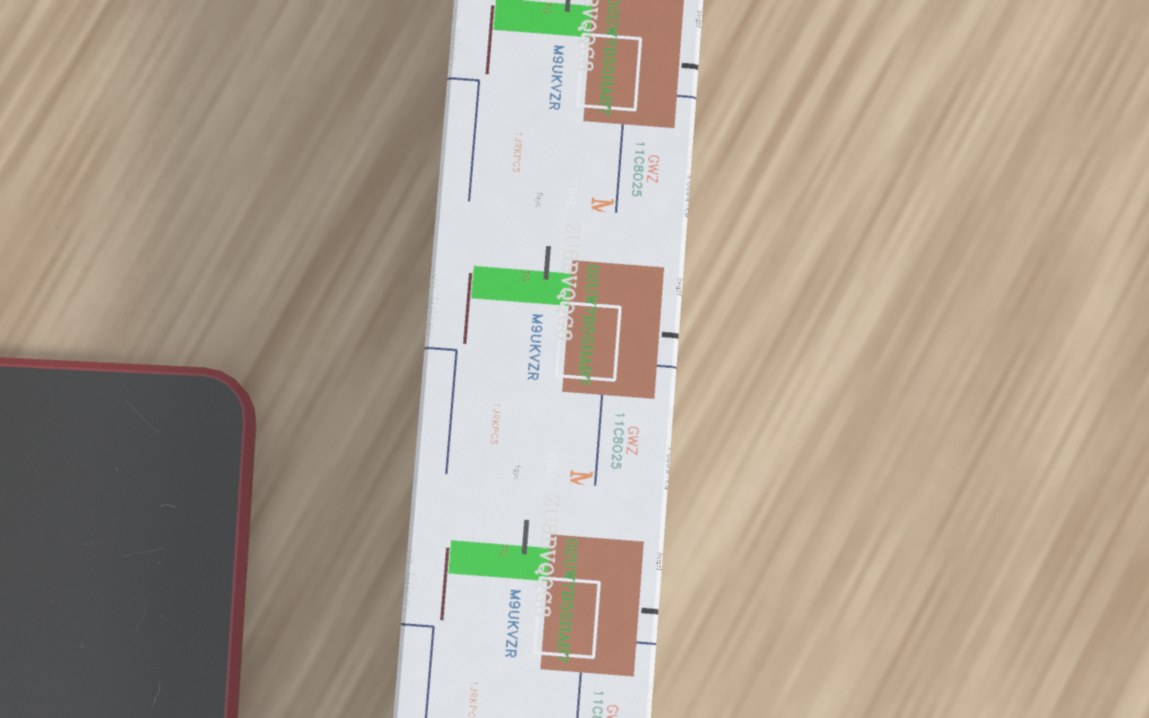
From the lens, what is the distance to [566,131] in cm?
53.3

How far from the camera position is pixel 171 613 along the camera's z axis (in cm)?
55.6

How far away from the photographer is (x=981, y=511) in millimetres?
568

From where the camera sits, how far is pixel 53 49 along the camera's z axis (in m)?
0.578

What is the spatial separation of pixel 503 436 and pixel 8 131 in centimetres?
12.9

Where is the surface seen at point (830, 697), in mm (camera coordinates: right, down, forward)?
(51, 67, 563)

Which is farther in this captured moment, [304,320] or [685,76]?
[304,320]

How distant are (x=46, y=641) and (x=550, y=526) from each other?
0.107 m

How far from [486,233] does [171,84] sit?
8.7 centimetres

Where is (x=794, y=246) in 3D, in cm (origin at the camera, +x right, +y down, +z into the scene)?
(4.5, -2.3, 57.5)

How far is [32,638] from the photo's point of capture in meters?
0.555

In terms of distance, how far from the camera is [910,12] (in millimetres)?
581

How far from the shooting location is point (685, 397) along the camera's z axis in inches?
22.45

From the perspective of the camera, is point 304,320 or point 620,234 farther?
point 304,320

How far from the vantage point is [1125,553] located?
22.33 inches

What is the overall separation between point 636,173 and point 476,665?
9.7 cm

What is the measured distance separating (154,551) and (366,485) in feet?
0.144

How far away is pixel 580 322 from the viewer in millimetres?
528

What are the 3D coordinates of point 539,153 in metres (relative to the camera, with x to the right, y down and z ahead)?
(-0.007, -0.039, 0.533)

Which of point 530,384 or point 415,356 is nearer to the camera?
point 530,384

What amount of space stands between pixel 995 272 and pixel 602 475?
102mm
